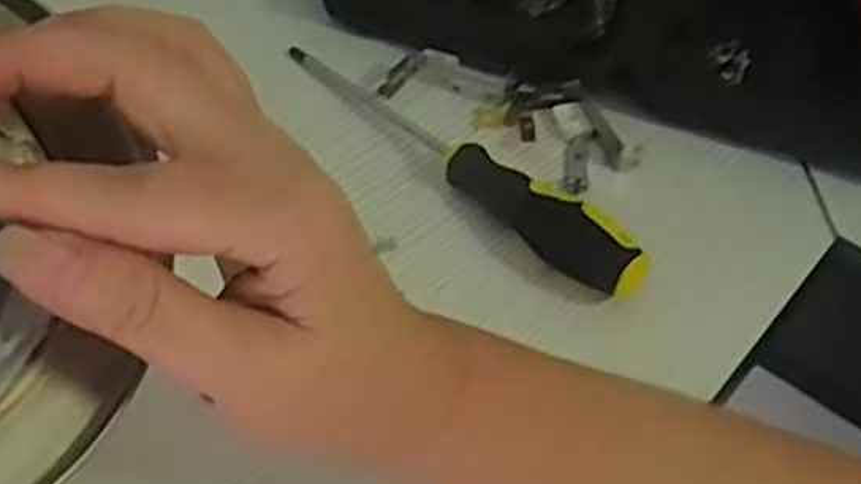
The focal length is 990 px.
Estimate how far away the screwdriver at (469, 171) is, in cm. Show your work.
Opposite edges: (289, 48), (642, 282)
Physical size across the view ≈ 19.7 cm
Apparent size = √((642 − 289)² + (282 − 48)²) = 424 px
Depth = focal length × physical size / apparent size = 990 × 19.7 / 424 = 46.0 cm
